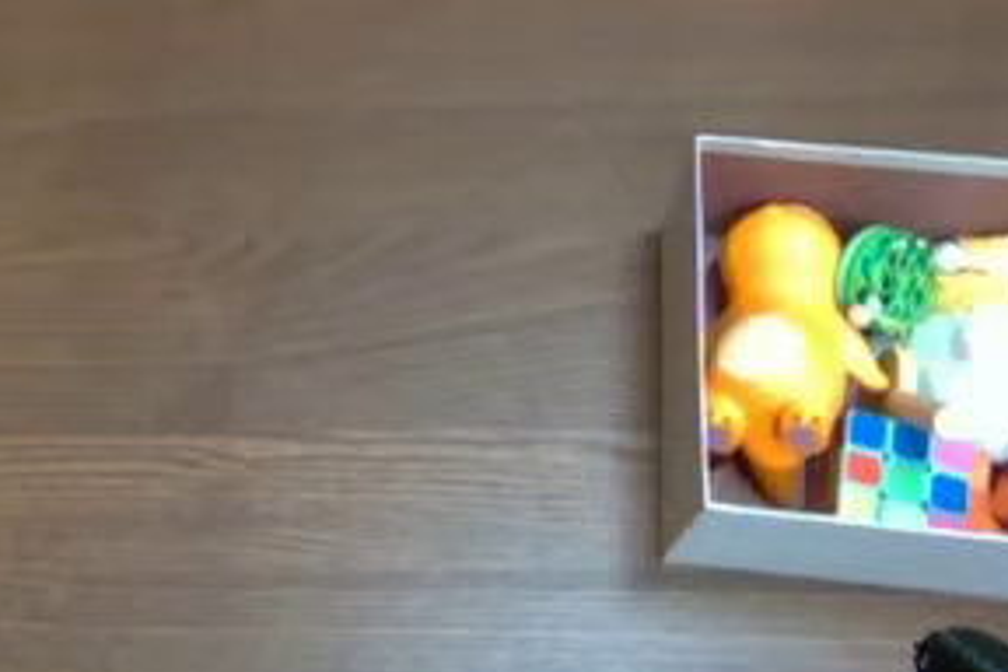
The z-distance from the camera to the colour cube is 51 cm.
Along the camera's viewing axis, the orange toy at (789, 351) is 53 cm out.
Side to side, the width of the colour cube is about 6 cm.
